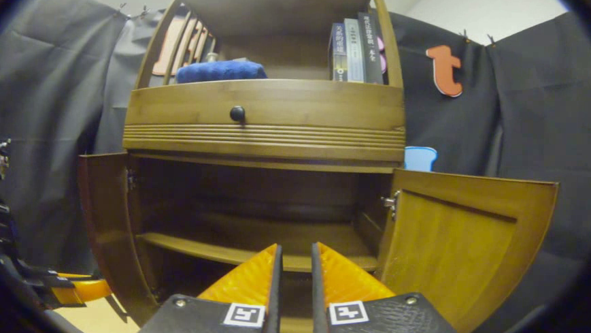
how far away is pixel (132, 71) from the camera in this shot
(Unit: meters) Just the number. 0.614
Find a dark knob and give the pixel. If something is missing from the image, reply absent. (237, 114)
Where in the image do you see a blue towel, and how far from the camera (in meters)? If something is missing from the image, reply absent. (219, 69), 0.379 meters
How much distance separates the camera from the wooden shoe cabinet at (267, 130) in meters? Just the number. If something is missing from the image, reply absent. 0.341
